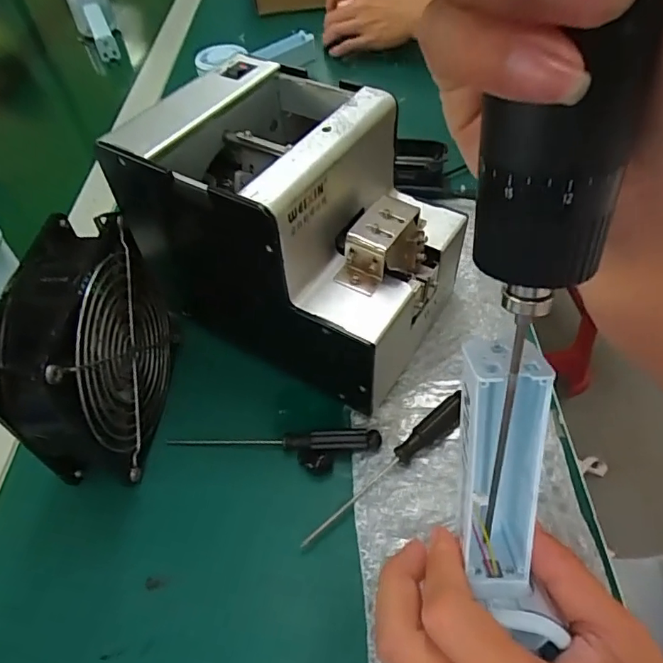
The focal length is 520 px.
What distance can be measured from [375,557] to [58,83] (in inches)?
56.78

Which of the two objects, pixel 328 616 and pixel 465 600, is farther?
pixel 328 616

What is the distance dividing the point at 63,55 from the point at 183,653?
1600 mm

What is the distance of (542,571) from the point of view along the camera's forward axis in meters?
0.208

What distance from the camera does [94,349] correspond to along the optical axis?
25.9cm

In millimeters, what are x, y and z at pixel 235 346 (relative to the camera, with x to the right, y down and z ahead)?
(-69, 10, 371)

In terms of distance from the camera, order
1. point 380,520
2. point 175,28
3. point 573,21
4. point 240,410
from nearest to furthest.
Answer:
point 573,21 < point 380,520 < point 240,410 < point 175,28

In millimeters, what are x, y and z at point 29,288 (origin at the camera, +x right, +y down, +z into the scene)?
(-149, -21, 256)

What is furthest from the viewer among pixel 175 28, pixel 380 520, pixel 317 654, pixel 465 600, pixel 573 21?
pixel 175 28

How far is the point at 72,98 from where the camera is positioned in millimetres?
1352

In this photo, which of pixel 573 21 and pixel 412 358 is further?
pixel 412 358

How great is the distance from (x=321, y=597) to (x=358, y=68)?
23.24 inches

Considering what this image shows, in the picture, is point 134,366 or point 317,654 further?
point 134,366

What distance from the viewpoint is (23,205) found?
139.8 cm

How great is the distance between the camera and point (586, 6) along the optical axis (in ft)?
0.301

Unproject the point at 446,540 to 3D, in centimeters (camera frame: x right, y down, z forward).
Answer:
(4.8, 8.7, 21.6)

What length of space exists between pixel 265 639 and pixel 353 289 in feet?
0.612

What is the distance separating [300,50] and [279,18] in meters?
0.203

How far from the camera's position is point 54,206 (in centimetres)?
146.8

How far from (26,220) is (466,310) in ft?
4.697

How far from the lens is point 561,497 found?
0.957 feet

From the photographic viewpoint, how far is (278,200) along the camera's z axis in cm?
24.4

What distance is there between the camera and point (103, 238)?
0.944 feet
